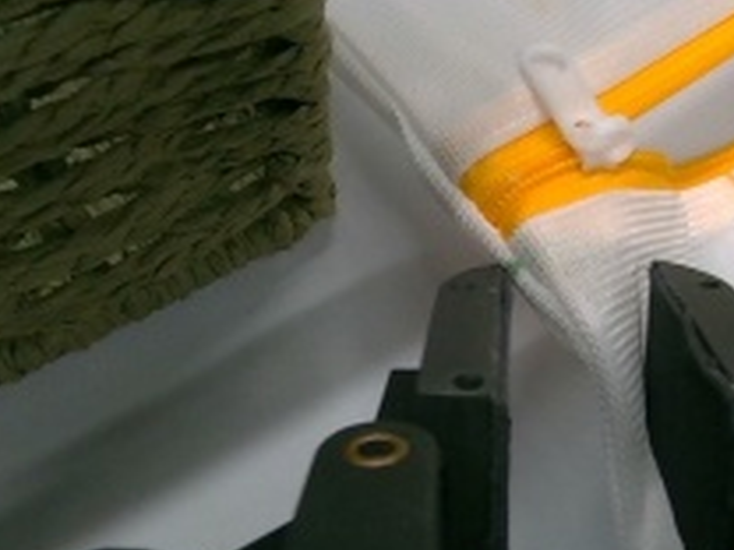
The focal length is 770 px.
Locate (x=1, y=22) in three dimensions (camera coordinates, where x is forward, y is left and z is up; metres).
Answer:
(0.077, 0.033, 0.023)

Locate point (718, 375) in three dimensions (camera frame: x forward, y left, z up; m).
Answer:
(0.071, -0.035, -0.010)

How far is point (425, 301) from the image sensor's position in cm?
13.3

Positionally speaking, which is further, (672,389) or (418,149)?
(418,149)

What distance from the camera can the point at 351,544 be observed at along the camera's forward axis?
5.9 centimetres

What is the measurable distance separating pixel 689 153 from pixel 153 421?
109 millimetres

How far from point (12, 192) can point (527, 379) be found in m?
0.075

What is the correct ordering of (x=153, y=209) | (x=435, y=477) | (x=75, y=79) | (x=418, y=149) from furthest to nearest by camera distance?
(x=418, y=149)
(x=153, y=209)
(x=75, y=79)
(x=435, y=477)

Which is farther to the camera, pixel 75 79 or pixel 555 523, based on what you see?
pixel 555 523

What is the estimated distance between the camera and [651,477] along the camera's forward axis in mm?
94

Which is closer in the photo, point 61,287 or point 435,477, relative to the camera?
point 435,477

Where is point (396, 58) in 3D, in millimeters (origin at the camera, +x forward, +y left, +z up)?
(146, -6, 41)

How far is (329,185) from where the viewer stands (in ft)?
0.421

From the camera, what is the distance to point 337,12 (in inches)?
5.97

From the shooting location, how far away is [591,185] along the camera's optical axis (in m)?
0.104

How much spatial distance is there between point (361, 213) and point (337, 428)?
0.039 meters

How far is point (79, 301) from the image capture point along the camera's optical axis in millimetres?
116

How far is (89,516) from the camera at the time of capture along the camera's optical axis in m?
0.117

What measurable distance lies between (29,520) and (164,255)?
4.2cm

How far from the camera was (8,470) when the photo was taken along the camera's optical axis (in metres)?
0.120

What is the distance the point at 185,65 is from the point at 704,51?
118 mm

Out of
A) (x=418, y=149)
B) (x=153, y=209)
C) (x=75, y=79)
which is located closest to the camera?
(x=75, y=79)

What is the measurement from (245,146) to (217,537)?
56 millimetres
